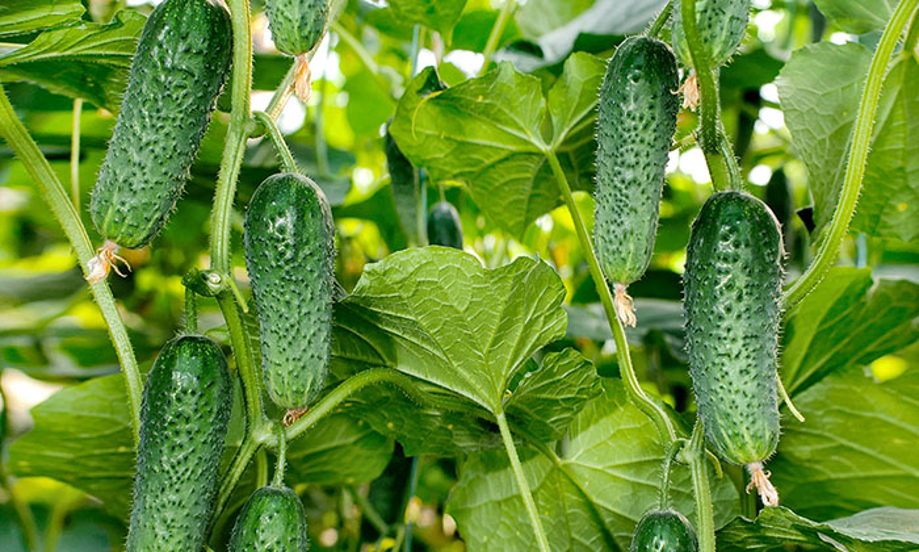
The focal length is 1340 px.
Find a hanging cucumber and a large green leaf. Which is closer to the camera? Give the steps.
Hanging cucumber: at (737, 329), depth ~ 47.7 cm
Large green leaf: at (504, 136), depth ~ 67.5 cm
Comparison: 47.7 < 67.5
Closer: hanging cucumber
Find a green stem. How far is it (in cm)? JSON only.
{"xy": [611, 309], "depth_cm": 56.1}
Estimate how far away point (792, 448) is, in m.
0.680
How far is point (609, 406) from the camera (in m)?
0.645
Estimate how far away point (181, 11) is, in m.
0.493
